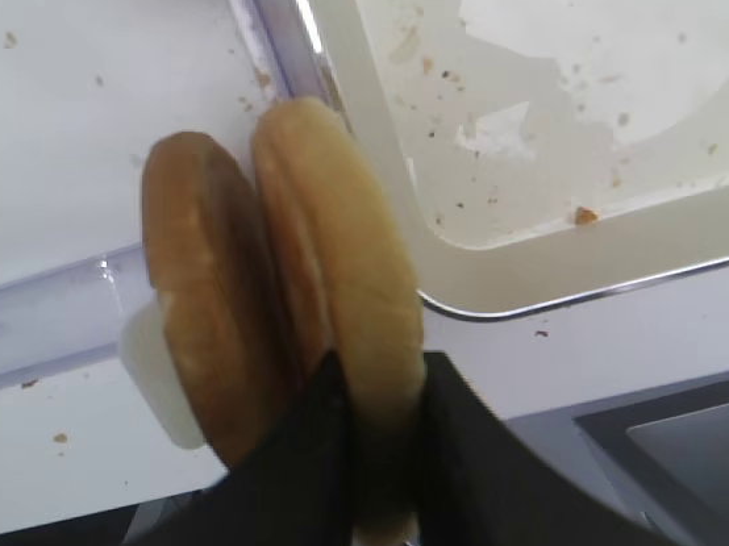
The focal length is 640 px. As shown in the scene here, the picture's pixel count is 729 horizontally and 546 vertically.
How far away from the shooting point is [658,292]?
206 millimetres

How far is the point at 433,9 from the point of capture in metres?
0.164

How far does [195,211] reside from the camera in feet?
0.370

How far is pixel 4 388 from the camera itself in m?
0.233

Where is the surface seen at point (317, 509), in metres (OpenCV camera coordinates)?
(-0.005, 0.025, 0.069)

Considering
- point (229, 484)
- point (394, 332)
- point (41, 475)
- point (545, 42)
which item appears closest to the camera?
point (229, 484)

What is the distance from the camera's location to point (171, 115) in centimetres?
18.2

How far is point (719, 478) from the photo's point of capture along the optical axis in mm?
411

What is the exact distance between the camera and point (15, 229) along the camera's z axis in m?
0.201

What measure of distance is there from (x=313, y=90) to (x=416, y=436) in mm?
105

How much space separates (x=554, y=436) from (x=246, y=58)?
0.384m

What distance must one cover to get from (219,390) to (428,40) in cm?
10.8

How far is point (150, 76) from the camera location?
177mm

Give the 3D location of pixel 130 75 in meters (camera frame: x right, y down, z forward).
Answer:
(-0.064, -0.054, 0.177)

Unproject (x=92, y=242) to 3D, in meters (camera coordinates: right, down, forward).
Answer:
(-0.084, -0.009, 0.203)

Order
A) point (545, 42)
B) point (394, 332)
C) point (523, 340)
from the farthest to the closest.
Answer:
1. point (523, 340)
2. point (545, 42)
3. point (394, 332)

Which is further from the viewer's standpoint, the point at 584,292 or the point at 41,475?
the point at 41,475

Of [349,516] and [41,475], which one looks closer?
[349,516]

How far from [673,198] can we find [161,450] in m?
0.197

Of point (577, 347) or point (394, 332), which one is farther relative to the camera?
point (577, 347)

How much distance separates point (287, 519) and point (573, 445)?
0.434 metres

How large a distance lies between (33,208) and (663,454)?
1.296 ft

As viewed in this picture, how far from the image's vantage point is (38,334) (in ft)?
0.724
